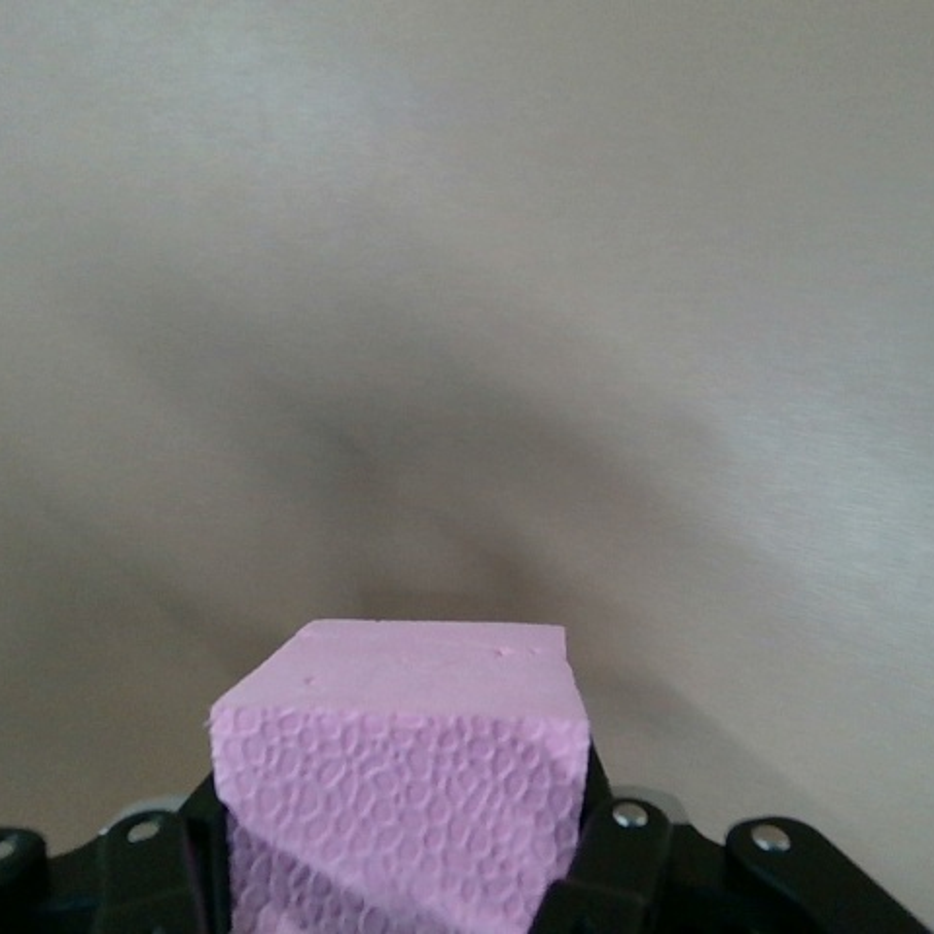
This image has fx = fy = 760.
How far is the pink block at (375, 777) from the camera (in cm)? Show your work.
True span ≈ 5.7 cm
Edges: (216, 777), (584, 777)
Span in pixels = 584 - 216 = 368 px
Depth = focal length * true span / span in pixels = 760 * 5.7 / 368 = 11.8 cm
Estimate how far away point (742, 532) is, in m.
0.207
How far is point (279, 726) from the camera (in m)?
0.114
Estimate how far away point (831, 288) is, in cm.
20.0
